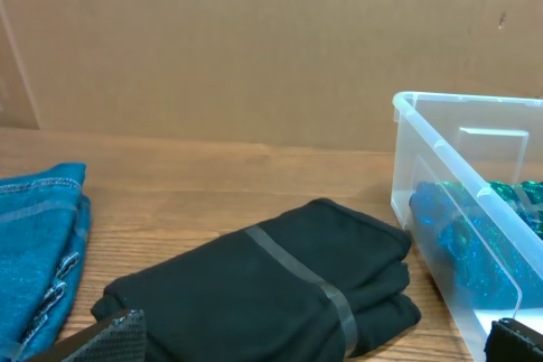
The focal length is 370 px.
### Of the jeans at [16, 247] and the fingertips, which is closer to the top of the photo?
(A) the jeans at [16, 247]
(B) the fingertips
(A) the jeans at [16, 247]

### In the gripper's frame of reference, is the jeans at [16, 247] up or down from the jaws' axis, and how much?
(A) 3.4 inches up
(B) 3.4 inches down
(B) 3.4 inches down

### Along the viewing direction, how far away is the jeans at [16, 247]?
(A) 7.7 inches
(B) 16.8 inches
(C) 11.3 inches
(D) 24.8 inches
(C) 11.3 inches

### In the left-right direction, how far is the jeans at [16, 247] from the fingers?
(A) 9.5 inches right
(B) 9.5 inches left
(B) 9.5 inches left

